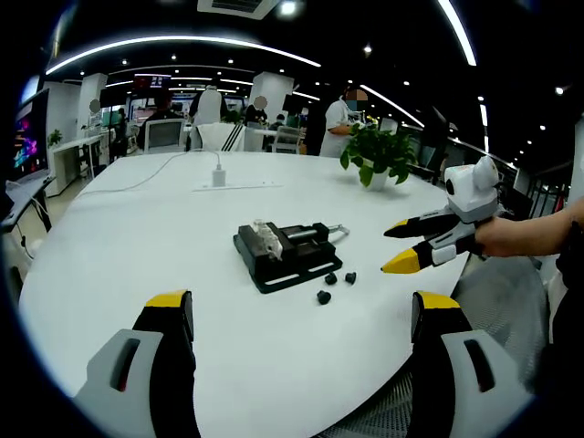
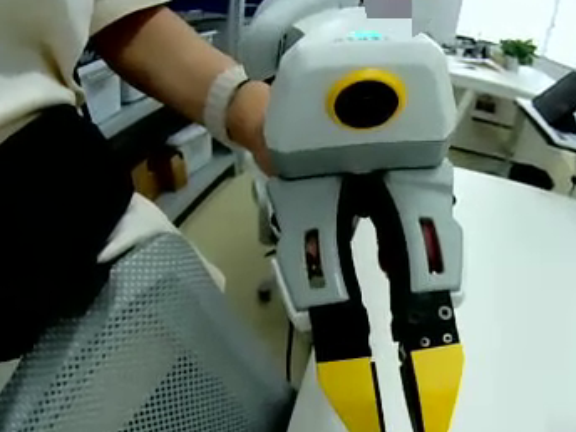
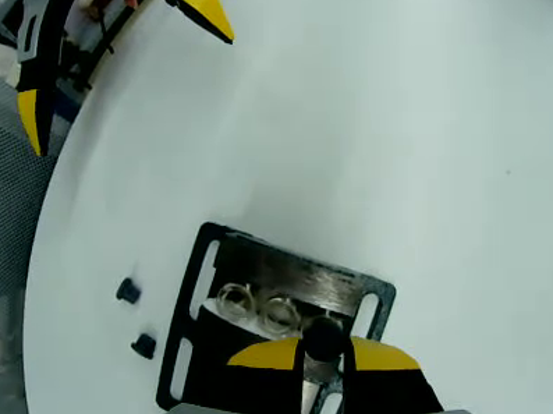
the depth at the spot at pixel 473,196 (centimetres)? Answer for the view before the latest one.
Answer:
About 49.4 cm.
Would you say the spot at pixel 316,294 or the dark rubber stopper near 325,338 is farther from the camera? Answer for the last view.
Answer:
The spot at pixel 316,294.
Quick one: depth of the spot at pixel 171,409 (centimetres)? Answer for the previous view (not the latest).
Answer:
About 19.0 cm.
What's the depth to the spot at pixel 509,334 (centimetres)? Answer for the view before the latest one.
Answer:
About 27.5 cm.
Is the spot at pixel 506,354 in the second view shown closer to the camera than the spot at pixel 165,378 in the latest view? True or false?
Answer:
False.
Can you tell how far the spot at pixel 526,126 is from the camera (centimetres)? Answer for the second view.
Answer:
About 239.8 cm.
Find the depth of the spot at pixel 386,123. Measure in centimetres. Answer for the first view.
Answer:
About 479.4 cm.
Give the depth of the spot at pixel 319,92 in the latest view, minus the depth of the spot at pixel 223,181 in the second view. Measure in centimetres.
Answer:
-196.4 cm.
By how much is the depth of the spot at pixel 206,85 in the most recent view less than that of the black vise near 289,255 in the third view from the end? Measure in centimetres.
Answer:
4.7 cm.
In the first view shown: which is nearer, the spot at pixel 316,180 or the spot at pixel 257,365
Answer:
The spot at pixel 257,365.
